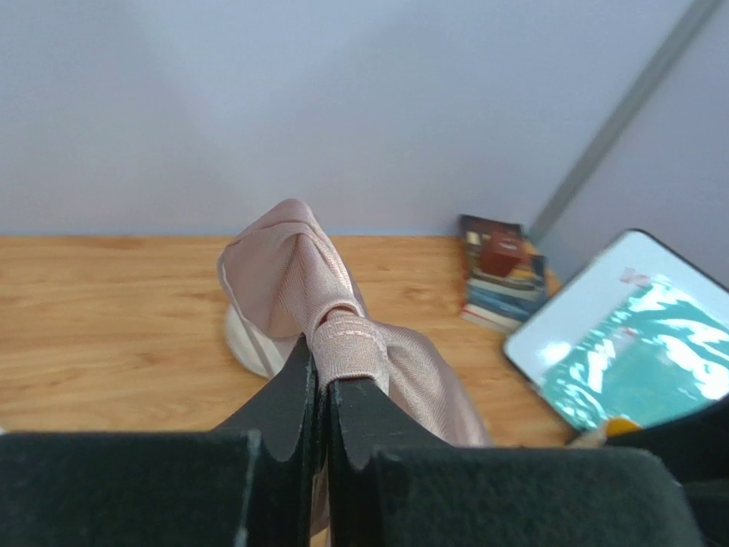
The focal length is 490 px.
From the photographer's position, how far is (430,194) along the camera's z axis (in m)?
0.956

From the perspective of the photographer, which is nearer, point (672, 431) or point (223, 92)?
point (672, 431)

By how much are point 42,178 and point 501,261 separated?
0.738 meters

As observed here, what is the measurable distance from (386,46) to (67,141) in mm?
459

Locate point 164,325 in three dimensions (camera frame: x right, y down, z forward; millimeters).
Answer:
(-283, 73, 674)

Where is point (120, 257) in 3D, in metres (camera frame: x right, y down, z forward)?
(-0.376, -0.025, 0.730)

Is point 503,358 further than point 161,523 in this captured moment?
Yes

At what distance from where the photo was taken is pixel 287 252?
0.150 metres

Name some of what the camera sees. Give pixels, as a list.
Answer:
- cups (241,343)

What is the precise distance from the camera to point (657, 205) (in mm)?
915

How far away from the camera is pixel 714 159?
32.78 inches

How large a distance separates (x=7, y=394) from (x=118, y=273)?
0.226 metres

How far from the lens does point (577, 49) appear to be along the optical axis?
827 mm

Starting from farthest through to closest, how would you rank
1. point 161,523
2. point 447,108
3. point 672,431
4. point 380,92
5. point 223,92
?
point 447,108 → point 380,92 → point 223,92 → point 672,431 → point 161,523

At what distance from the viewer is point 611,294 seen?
80.4 cm

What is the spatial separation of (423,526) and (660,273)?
0.883 m

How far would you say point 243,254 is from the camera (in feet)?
0.526

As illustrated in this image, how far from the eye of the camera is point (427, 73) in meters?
0.762
